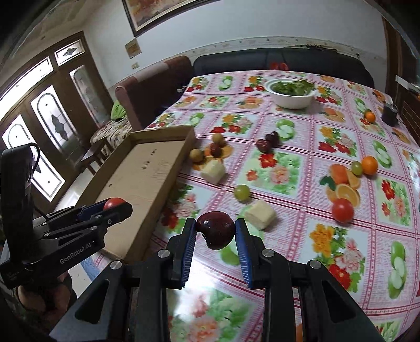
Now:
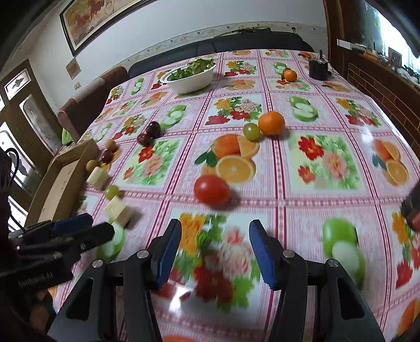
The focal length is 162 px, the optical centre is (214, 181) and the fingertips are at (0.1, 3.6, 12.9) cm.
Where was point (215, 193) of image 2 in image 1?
[346, 214]
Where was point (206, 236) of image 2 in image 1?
[336, 244]
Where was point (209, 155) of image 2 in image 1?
[329, 179]
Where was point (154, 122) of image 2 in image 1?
[276, 132]
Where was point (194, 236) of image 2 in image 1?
[327, 242]
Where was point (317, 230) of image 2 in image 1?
[389, 248]
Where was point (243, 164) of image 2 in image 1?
[352, 193]
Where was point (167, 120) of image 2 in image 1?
[279, 132]
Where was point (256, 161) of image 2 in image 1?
[360, 193]
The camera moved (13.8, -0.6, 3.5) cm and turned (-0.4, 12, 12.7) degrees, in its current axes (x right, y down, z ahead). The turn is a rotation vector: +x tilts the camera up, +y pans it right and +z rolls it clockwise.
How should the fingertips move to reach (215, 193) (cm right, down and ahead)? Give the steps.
In image 1: (346, 214)
Lens distortion: too large to triangulate
Estimated depth: about 14.4 cm
Right of the camera = (x - centre x) * depth / focal length = (215 - 214) * 14.4 / 162 = 0.1 cm
Down from the camera = (y - centre y) * depth / focal length = (193 - 181) * 14.4 / 162 = 1.1 cm
Offset = (right, down, depth) - fingertips = (0.1, 1.1, 14.4) - (0.1, 3.6, 12.9) = (0.0, -2.5, 1.5) cm
Between the fingers? no
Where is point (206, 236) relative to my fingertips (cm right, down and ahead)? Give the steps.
In image 1: (336, 244)
Lens distortion: too large to triangulate
Estimated depth: about 14.3 cm
Right of the camera: about -0.7 cm
Down from the camera: about 5.1 cm
Offset = (right, down, depth) - fingertips = (-0.7, 5.1, 14.3) - (0.1, 3.6, 12.9) = (-0.8, 1.5, 1.4) cm
Between the fingers? maybe
